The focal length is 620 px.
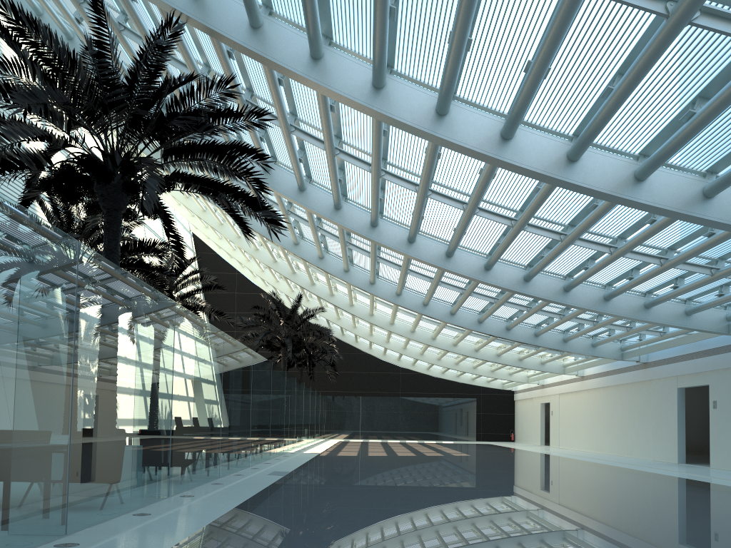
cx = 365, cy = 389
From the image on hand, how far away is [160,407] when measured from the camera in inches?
312

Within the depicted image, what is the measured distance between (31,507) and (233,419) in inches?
290

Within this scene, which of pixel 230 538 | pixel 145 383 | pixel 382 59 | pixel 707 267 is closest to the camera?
pixel 230 538

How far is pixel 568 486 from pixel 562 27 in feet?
25.3

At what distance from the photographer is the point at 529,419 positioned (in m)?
35.7

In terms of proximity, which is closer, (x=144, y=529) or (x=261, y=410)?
(x=144, y=529)

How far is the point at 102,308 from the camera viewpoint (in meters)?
6.17

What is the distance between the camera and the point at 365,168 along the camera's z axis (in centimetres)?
1177

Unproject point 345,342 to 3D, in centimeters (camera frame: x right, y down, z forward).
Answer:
(-123, -299, 3909)

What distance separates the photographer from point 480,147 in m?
8.56

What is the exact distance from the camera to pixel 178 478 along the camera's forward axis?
8.73m

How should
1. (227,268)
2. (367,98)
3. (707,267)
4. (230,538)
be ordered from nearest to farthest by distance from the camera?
(230,538) → (367,98) → (707,267) → (227,268)

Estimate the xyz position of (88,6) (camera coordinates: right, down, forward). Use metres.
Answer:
(-5.32, -7.37, 11.96)

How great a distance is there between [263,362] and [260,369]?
43cm

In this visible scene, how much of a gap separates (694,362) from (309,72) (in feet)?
45.8

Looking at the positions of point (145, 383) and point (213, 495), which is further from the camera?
point (213, 495)

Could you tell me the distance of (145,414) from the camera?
292 inches

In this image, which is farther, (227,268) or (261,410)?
(227,268)

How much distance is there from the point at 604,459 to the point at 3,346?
19.2 m

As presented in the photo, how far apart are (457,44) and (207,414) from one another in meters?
6.50

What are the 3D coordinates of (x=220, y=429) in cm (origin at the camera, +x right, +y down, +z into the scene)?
(-261, 71, 1123)

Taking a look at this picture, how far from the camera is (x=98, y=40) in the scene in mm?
8280

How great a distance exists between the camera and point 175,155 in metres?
9.06
